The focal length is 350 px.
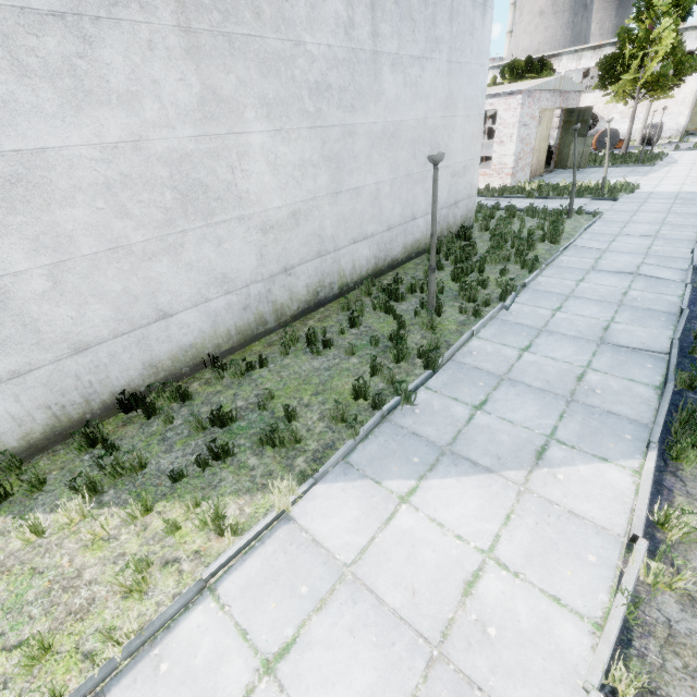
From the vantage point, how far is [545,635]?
2938mm

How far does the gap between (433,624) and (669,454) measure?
11.9ft

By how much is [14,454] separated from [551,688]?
6.97 metres

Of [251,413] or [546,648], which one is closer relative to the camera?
[546,648]

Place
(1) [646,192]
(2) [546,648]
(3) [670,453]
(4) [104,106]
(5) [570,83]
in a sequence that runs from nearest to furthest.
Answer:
(2) [546,648] → (3) [670,453] → (4) [104,106] → (1) [646,192] → (5) [570,83]

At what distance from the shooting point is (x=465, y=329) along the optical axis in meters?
7.41

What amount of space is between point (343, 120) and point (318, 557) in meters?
8.42

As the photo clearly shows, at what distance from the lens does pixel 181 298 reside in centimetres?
627

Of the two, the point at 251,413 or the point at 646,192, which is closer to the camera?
the point at 251,413

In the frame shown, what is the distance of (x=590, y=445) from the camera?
455 centimetres

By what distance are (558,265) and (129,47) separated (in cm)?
1063

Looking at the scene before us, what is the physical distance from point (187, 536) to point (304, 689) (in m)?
2.00

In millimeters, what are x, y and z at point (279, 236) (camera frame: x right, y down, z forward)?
(-1477, -2385, 7445)

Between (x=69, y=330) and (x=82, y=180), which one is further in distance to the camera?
(x=69, y=330)

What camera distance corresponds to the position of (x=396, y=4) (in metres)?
8.01

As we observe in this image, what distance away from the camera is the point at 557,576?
330cm

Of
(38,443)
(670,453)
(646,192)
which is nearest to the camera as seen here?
(670,453)

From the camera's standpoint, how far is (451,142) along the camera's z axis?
11.3 m

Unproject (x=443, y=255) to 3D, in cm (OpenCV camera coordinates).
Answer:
(313, -306, 1145)

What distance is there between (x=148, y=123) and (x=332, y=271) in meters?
4.77

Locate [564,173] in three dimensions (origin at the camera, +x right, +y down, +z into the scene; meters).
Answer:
(15.52, -12.55, 25.02)

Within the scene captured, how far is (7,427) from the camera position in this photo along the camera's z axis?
16.3 ft

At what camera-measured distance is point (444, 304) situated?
8.55 metres
